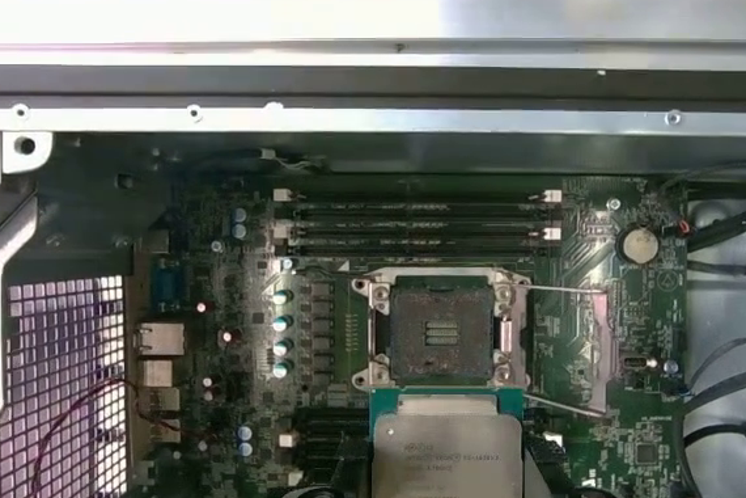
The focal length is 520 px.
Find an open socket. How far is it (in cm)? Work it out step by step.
Pixel: (437, 333)
Edges: (368, 328), (524, 328)
Apparent span = 524 - 368 = 156 px
Physical span: about 8.8 cm
Depth = focal length * physical span / apparent span = 520 * 8.8 / 156 = 29.3 cm
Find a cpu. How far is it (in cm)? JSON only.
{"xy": [446, 476], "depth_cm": 15.0}
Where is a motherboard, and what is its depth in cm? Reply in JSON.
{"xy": [236, 372], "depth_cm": 30.2}
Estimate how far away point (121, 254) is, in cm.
25.8
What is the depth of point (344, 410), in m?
0.30
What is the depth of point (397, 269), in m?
0.30
